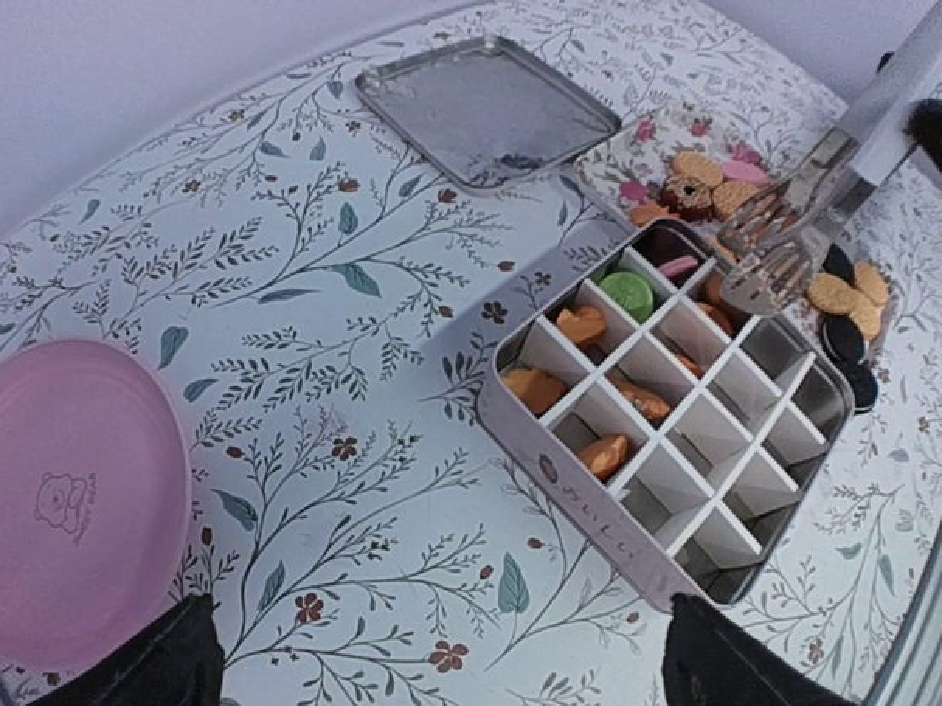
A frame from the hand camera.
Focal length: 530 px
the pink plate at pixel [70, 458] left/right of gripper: left
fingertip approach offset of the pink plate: 15.1 cm
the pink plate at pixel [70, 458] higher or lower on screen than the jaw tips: higher
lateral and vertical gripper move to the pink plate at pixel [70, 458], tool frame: left 22.5 cm, down 7.8 cm
